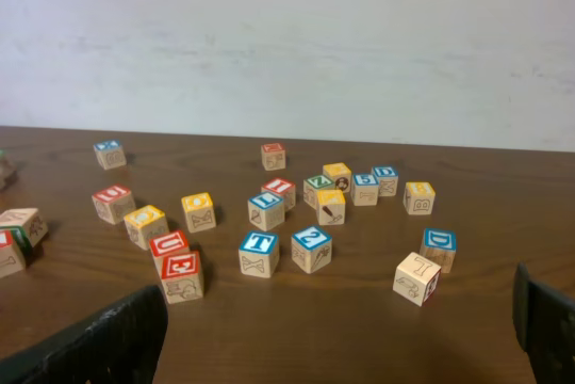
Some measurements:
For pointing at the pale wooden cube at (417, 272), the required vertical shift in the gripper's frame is down.
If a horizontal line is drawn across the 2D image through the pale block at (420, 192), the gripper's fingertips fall below it.
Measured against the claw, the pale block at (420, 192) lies right.
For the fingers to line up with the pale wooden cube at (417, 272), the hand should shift 7.0 cm right.
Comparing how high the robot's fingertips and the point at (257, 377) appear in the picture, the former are higher.
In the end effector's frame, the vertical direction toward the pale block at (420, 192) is down.
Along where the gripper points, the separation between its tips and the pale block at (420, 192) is 31.6 cm.
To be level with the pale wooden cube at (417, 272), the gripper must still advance 17.6 cm.
